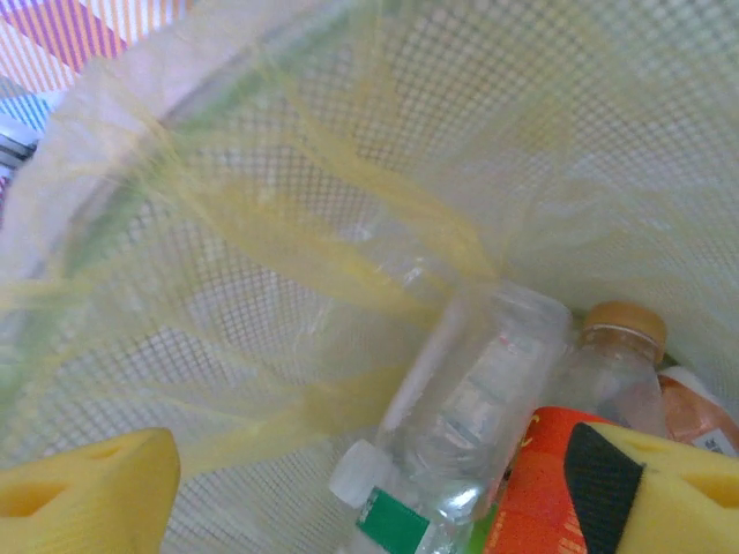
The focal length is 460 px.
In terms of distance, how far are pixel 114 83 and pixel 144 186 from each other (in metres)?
0.025

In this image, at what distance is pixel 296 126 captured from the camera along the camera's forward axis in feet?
0.357

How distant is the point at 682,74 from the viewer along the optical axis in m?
0.097

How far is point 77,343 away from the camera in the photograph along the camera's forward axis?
10.8cm

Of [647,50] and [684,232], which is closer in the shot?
[647,50]

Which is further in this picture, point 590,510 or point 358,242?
point 358,242

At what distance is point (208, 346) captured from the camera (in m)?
0.145

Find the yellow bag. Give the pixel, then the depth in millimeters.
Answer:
(290,231), 139 millimeters

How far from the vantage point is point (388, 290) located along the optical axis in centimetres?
20.7

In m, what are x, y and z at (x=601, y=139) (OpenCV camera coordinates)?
(0.066, -0.039, 0.125)

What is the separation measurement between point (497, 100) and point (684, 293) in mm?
133

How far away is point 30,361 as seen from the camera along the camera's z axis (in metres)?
0.100

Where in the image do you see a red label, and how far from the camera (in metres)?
[542, 492], 0.188 metres

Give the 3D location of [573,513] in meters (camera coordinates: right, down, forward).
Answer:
(0.082, 0.092, 0.176)

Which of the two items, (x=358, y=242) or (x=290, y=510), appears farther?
(x=290, y=510)

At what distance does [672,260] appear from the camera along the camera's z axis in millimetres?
171

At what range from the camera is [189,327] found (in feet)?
0.444

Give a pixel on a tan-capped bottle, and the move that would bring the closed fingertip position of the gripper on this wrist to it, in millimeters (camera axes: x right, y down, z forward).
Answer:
[618, 339], offset (131, -3, 141)

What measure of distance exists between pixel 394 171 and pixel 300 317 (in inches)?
2.76

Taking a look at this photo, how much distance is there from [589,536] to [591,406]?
143 mm

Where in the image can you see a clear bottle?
[468,405]
